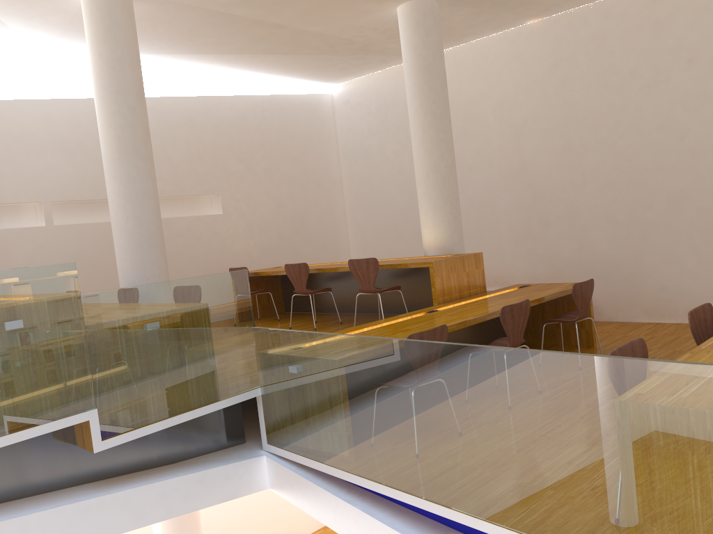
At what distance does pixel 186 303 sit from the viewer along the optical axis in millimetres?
3629

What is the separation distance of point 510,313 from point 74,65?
571 centimetres

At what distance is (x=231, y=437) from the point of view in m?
4.12

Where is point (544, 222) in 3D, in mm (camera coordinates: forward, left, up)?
(7304, -2220, 531)

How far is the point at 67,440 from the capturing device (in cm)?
331

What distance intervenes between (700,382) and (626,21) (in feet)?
18.4

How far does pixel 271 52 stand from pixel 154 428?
208 inches

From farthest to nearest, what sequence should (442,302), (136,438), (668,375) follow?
(442,302)
(136,438)
(668,375)

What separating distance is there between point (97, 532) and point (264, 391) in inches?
48.6

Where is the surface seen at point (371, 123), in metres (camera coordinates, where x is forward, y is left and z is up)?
(9.07, -0.22, 2.11)

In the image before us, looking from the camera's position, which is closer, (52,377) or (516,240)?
(52,377)

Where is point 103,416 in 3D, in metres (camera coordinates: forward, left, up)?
(3.23, 1.32, -0.78)

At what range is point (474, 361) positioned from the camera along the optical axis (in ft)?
8.52

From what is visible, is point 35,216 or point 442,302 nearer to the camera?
point 442,302

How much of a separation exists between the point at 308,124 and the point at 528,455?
749 centimetres

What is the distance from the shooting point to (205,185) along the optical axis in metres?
7.96

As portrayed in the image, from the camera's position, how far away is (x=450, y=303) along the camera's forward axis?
532cm

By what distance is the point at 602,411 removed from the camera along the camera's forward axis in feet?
7.14

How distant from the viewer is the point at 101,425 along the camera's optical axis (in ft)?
10.5

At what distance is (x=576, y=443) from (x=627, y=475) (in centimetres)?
20

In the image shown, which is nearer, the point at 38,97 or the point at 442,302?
the point at 442,302

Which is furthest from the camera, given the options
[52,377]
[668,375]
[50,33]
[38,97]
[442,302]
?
[38,97]

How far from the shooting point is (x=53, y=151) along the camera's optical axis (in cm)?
668
